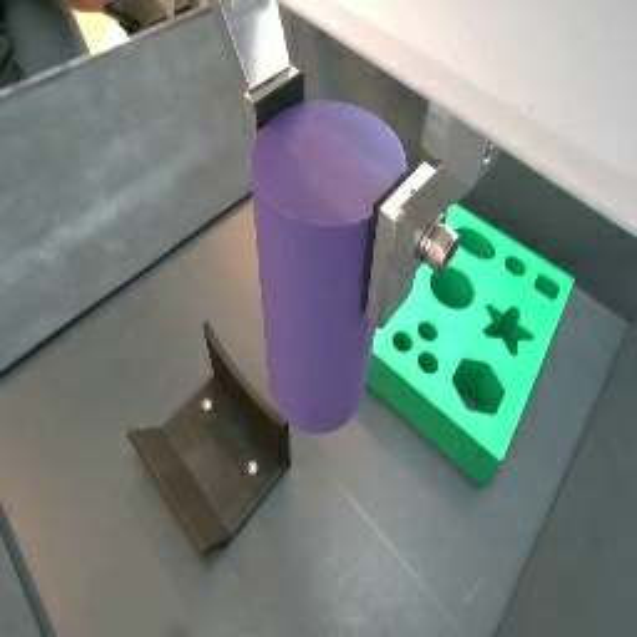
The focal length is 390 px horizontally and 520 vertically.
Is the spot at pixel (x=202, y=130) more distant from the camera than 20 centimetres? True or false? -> True
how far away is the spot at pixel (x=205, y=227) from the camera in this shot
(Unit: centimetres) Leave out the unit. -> 57.0
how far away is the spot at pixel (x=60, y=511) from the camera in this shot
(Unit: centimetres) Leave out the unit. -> 37.1
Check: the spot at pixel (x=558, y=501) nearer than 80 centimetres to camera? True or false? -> True
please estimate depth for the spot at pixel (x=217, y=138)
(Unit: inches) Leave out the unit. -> 22.8
